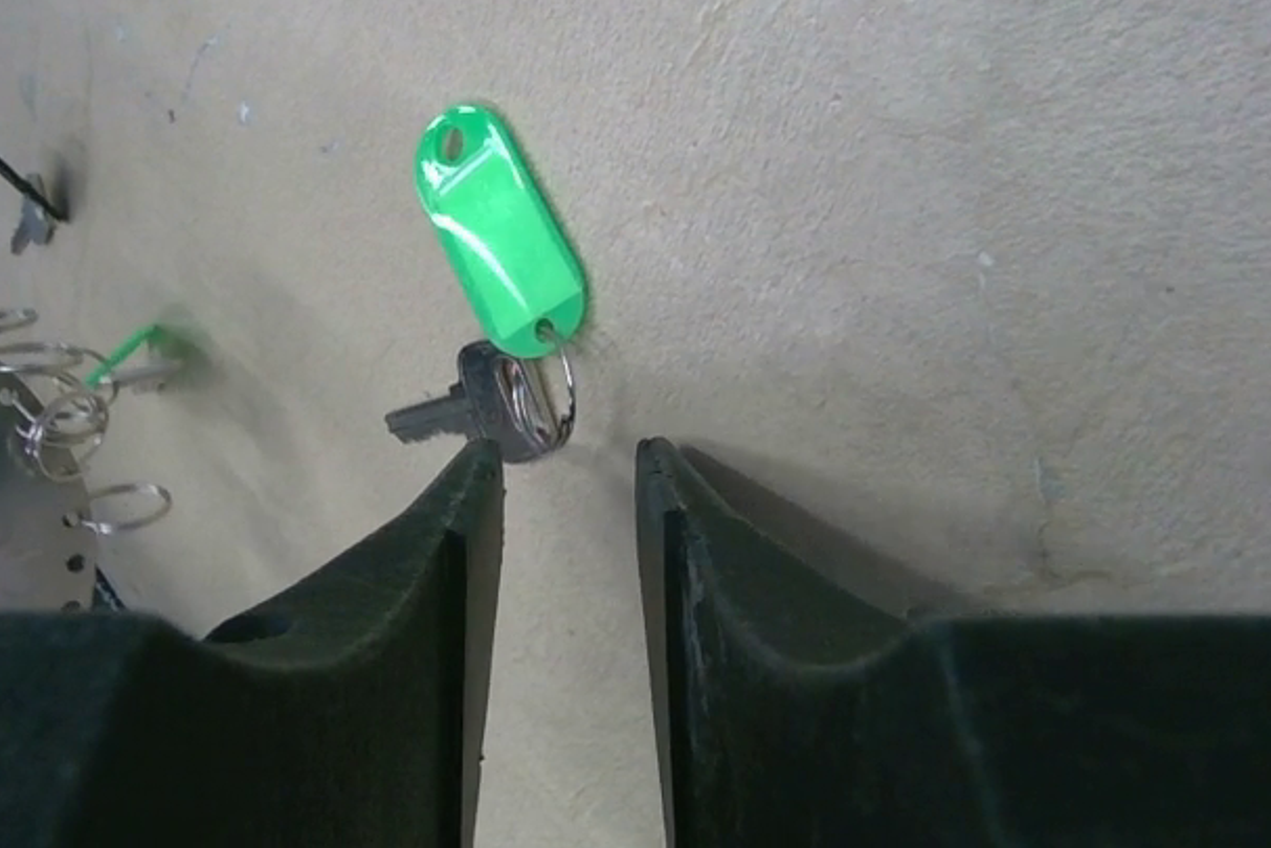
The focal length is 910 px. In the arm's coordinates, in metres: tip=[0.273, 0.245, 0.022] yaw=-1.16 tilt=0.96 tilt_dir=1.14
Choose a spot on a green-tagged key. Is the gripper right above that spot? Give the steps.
Green-tagged key: at (516, 269)
Spot straight below the gripper: (617, 438)
Error right in the picture ~ -0.017 m
Error up in the picture ~ 0.028 m
Picture right, in the arm's axes = (cos(yaw), sin(yaw)) = (cos(-1.16), sin(-1.16)) = (0.399, -0.917)
Picture up, in the arm's axes = (-sin(yaw), cos(yaw)) = (0.917, 0.399)
Move = error right * picture right + error up * picture up = -0.017 * (0.399, -0.917) + 0.028 * (0.917, 0.399) = (0.019, 0.027) m
Goal = tip + move = (0.273, 0.245) + (0.019, 0.027) = (0.292, 0.272) m
Distance to move = sqrt(0.019**2 + 0.027**2) = 0.033 m
Lined up (within 0.02 m)? 0.033 >= 0.02, so no
